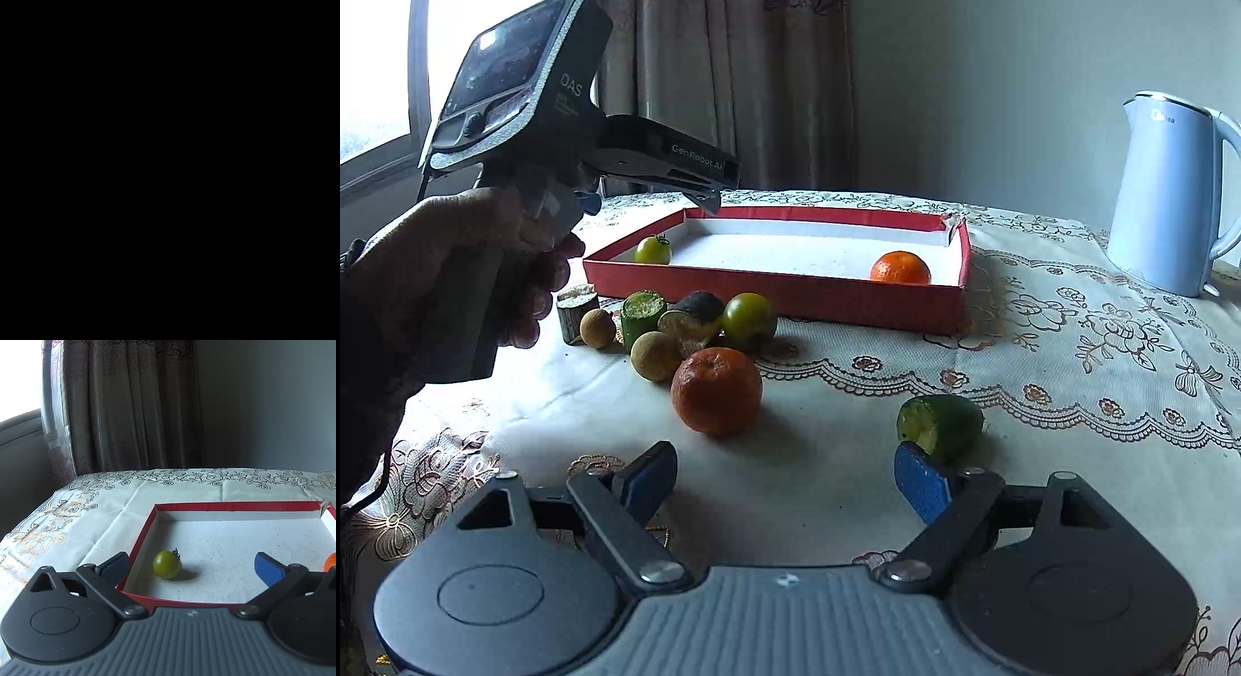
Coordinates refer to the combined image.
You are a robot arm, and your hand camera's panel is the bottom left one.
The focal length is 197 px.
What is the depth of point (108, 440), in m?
0.661
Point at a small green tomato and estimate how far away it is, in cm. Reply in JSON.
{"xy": [167, 564], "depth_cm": 21.8}
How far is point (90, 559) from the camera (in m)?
0.261
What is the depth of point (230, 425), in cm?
108.9
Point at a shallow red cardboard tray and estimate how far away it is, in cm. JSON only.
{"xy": [234, 506], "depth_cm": 32.5}
